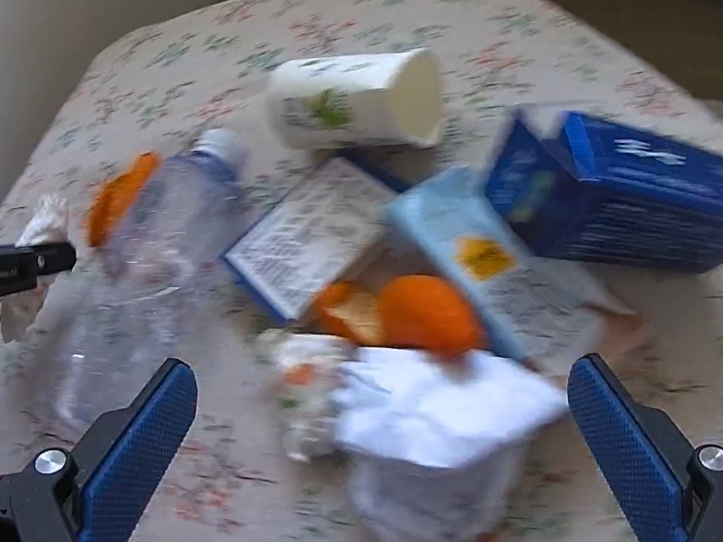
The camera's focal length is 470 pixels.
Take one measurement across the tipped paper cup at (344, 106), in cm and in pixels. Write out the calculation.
True size ≈ 9.3 cm
Edges: (268, 114), (443, 98)
Size in pixels = √((443 − 268)² + (114 − 98)²) = 176 px
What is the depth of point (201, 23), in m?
0.385
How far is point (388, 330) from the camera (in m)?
0.180
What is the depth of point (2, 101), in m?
0.425
